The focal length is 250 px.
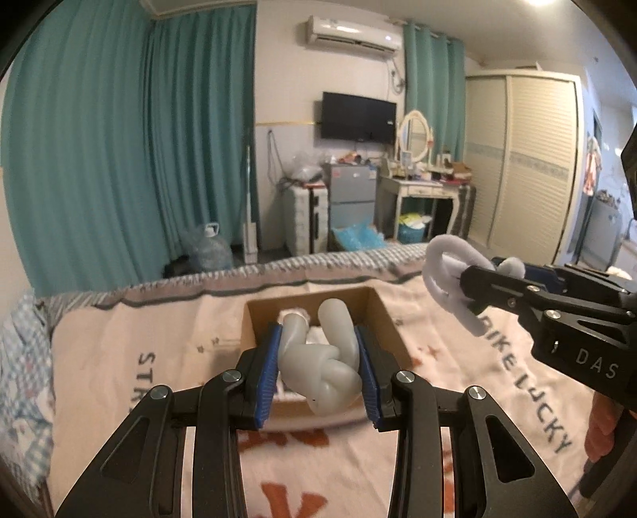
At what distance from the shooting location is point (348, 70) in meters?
1.655

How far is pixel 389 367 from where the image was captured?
0.084 meters

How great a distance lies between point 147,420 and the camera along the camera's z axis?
0.052 meters

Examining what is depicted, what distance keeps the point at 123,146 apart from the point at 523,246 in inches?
130.80

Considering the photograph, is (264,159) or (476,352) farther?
(264,159)

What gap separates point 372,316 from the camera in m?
0.414

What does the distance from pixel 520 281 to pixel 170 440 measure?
0.157 meters

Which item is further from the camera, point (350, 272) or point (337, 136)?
point (337, 136)

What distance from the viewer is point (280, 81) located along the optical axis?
161.2 centimetres

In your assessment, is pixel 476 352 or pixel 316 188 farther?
pixel 316 188

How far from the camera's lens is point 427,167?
2110mm

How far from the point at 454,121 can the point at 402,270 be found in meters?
2.476

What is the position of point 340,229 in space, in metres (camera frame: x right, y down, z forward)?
(0.186, -0.296, 1.873)

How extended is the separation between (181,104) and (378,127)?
1749 mm

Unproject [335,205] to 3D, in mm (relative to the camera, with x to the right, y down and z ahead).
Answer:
(151, -480, 1838)

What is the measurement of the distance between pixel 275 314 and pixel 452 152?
8.986ft

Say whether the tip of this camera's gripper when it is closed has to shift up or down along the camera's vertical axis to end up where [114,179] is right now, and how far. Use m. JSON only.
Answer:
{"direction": "up", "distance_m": 0.564}

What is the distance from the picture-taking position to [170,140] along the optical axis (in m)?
1.592

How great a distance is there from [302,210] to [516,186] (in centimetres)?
204.6

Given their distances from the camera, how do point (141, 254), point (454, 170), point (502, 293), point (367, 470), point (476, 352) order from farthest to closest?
point (454, 170) → point (141, 254) → point (476, 352) → point (367, 470) → point (502, 293)

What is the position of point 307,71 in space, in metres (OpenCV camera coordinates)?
(-0.073, -1.677, 1.603)

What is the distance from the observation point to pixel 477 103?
5.860 feet

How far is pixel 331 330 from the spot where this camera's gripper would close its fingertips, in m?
0.023

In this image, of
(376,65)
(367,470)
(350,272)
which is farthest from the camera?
(376,65)

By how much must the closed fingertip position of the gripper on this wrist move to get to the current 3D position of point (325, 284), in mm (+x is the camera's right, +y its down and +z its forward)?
(23, 4, 448)

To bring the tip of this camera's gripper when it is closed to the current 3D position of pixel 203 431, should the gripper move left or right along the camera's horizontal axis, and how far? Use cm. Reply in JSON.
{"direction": "left", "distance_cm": 3.1}

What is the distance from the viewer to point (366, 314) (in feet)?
1.442
